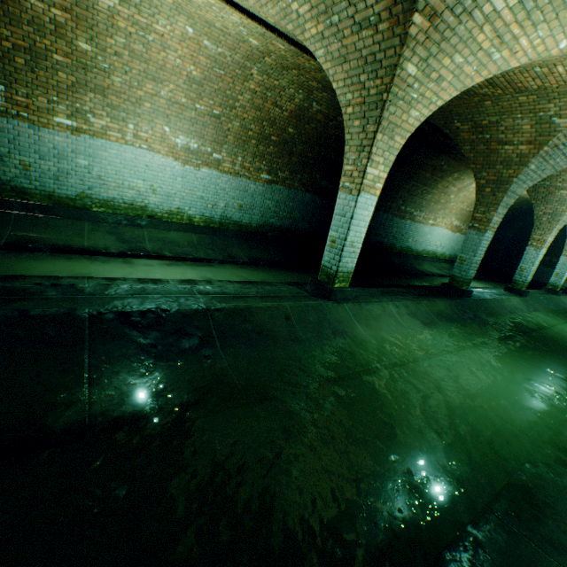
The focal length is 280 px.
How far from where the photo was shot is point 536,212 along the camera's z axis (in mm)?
10273

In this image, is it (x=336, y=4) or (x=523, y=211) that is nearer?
(x=336, y=4)

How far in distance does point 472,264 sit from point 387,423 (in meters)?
6.53

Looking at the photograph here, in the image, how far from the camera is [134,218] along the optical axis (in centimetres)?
731

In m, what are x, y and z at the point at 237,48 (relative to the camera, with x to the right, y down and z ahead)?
(-0.96, -4.97, 5.99)

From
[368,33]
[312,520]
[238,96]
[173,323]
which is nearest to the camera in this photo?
[312,520]

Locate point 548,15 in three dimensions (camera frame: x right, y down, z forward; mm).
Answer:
(3131, -3163, 3346)

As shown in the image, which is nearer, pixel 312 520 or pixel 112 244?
pixel 312 520

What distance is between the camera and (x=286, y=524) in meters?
1.86

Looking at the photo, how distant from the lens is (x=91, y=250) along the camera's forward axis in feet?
19.4

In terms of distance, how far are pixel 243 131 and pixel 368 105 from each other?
15.4 ft

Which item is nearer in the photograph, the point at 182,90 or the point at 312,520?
the point at 312,520

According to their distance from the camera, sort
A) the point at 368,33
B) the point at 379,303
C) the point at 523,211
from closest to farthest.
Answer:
the point at 368,33 < the point at 379,303 < the point at 523,211

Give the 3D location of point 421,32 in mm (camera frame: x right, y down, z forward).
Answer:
(1615, -2945, 3324)

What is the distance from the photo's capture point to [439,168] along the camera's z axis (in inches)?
463

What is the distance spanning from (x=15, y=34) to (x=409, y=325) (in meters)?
9.00

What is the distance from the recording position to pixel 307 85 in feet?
23.2

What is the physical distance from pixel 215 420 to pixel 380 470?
148 cm

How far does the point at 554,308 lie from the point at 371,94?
12.7m

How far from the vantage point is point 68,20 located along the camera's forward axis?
16.9 feet

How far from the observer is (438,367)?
4539mm

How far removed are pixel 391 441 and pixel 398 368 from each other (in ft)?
5.32

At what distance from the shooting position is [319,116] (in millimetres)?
8188
